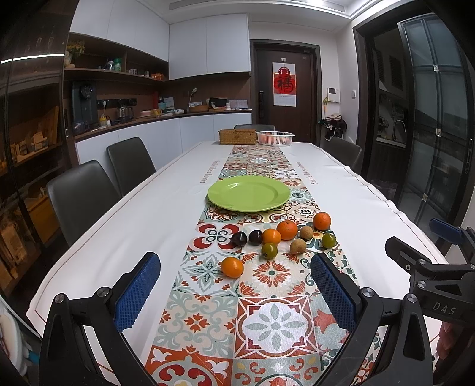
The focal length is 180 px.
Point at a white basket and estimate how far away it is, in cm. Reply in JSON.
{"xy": [275, 137], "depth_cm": 112.0}
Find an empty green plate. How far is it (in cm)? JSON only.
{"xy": [248, 193], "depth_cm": 50.2}
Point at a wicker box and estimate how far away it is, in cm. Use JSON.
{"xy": [237, 137], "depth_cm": 118.8}
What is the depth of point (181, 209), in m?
0.451
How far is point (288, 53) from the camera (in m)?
1.883
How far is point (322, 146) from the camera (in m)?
2.226
